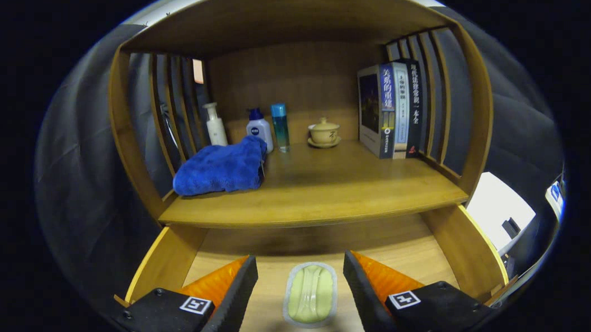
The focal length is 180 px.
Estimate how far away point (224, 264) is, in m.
0.299
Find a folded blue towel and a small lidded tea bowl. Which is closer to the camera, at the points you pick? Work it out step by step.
Folded blue towel: pixel (220, 168), depth ≈ 28.1 cm
Small lidded tea bowl: pixel (323, 132), depth ≈ 43.1 cm
Compare the depths: 28.1 < 43.1
Closer to the camera: folded blue towel
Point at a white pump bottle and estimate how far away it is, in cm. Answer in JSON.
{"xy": [215, 124], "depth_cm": 41.3}
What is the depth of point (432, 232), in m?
0.298
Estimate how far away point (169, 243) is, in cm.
24.6
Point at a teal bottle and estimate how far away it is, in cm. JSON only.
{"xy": [280, 126], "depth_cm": 43.6}
